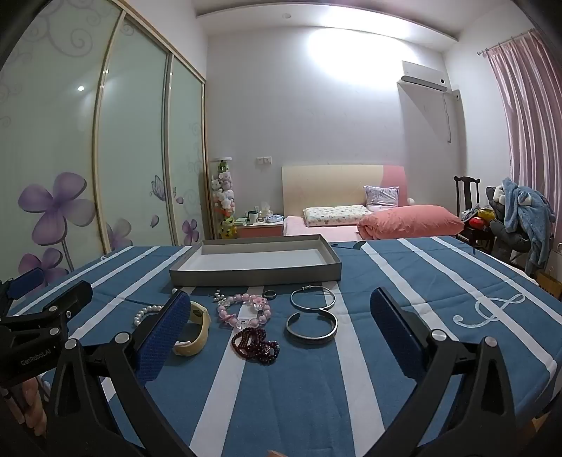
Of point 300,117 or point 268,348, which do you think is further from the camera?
point 300,117

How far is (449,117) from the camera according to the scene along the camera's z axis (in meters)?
2.05

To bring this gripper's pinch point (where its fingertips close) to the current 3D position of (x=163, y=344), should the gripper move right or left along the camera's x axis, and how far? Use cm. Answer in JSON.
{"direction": "left", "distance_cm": 5.0}

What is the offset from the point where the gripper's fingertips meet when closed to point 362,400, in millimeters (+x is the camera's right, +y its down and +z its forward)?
(71, 118, 9)

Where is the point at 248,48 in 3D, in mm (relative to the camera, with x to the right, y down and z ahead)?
(-422, -2280, 2027)

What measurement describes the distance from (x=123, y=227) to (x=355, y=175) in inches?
87.49

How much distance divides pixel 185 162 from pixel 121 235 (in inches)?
42.09

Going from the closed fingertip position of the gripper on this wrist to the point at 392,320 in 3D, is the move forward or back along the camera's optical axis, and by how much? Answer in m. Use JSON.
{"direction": "back", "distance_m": 0.051}

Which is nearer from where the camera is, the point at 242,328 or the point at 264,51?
the point at 242,328

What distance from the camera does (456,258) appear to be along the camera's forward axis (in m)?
0.39

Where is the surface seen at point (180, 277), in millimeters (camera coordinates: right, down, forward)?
(-189, 93, 369)

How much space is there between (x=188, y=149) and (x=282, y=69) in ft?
4.82

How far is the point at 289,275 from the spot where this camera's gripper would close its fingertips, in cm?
24.5

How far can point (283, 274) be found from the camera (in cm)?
36.9

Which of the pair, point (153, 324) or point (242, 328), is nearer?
point (153, 324)

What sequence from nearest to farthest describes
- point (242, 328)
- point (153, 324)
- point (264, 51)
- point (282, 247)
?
point (153, 324)
point (242, 328)
point (282, 247)
point (264, 51)

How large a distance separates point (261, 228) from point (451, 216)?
168.0 cm

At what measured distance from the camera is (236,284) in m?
0.37

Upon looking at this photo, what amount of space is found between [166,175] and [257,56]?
6.200ft

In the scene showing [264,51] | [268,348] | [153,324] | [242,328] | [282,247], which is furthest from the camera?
[264,51]

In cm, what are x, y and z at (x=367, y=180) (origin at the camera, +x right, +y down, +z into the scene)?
(95.9, -53.0, 225.3)

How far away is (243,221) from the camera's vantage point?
7.319ft

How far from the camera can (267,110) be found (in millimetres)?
2217

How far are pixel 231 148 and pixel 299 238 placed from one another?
2.09m

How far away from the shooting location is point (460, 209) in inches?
76.46

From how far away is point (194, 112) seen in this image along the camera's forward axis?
1980 mm

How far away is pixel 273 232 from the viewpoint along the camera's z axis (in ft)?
7.04
